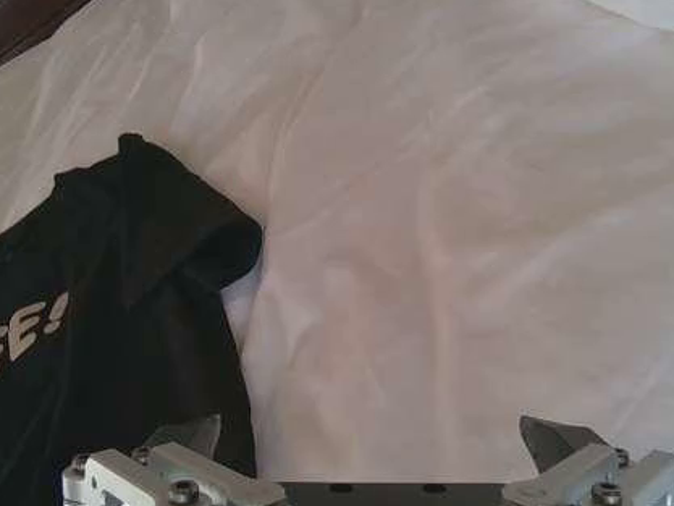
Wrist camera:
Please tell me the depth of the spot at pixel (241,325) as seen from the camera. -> Estimated at 37.9 cm.
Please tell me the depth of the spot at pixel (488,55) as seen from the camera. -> Estimated at 42.3 cm.
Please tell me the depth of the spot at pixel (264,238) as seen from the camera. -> Estimated at 42.2 cm.
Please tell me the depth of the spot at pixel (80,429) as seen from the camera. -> Estimated at 38.8 cm.
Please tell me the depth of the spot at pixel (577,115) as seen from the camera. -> Estimated at 34.4 cm.
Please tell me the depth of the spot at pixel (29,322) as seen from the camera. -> Estimated at 51.7 cm.
